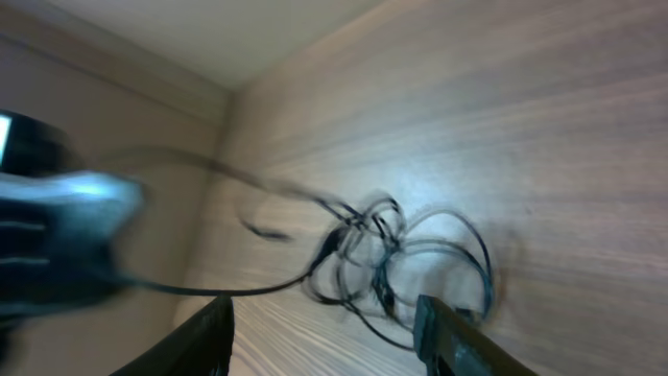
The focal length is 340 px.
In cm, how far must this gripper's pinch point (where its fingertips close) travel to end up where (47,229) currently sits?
17.7

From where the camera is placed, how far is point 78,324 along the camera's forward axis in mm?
735

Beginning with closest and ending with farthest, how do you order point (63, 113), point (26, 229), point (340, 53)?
1. point (26, 229)
2. point (340, 53)
3. point (63, 113)

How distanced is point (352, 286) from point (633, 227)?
28.5cm

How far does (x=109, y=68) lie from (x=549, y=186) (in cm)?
90.3

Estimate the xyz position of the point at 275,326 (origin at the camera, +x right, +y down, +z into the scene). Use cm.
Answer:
(-8.6, 21.6, 52.6)

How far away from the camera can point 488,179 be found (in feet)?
1.086

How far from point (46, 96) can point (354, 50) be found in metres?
0.658

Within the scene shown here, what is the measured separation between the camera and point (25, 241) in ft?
0.586

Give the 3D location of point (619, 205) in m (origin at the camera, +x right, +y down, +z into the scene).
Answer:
(0.216, 0.013, 0.250)

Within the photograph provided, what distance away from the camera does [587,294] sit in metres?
0.251

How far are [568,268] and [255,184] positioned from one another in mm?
564

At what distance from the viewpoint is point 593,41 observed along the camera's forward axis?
292mm

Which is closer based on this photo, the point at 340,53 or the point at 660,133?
the point at 660,133

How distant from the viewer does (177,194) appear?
883 millimetres

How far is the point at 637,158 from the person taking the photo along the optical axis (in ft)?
0.821

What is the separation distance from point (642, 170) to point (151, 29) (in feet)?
2.825

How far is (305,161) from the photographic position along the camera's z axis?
0.584 metres

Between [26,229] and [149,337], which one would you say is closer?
[26,229]

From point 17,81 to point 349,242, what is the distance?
75.6cm

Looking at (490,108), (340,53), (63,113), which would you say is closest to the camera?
(490,108)

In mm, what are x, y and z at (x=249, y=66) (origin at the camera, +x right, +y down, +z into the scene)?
(-195, -293, 818)

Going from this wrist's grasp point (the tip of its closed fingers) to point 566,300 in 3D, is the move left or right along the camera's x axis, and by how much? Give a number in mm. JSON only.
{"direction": "right", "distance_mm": 183}

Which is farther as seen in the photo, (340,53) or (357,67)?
(340,53)

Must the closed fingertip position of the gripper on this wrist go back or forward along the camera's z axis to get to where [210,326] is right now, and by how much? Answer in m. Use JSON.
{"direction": "back", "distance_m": 0.020}

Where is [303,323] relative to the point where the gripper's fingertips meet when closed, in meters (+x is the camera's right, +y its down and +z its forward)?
(-0.039, 0.158, 0.385)

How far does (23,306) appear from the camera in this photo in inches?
6.76
